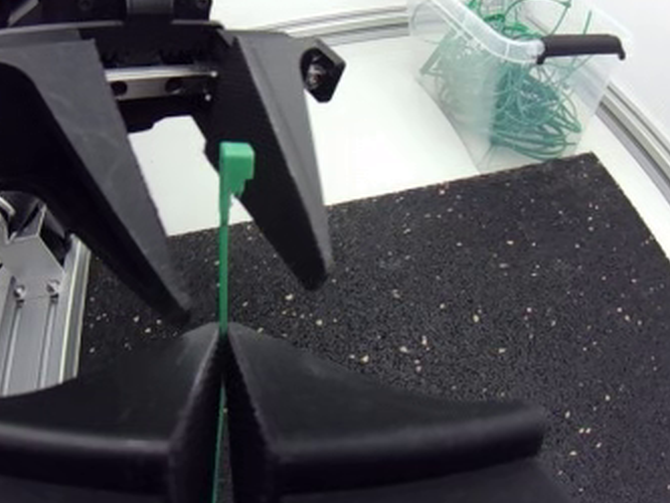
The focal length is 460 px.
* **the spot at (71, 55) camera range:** 9.3 centimeters
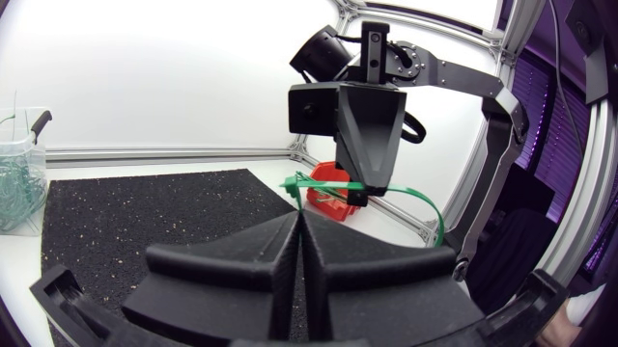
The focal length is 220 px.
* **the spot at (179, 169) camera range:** 55.8 centimeters
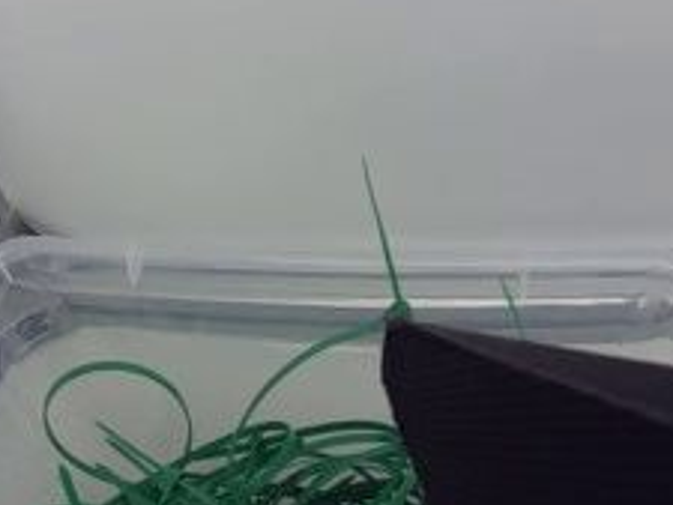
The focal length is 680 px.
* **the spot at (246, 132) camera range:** 36.1 centimeters
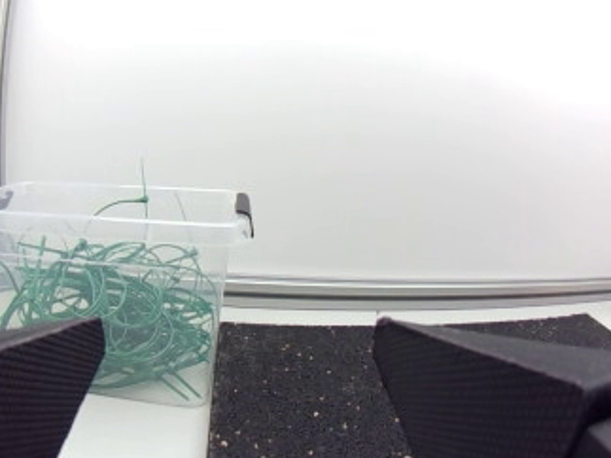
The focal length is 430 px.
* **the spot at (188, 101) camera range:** 57.1 centimeters
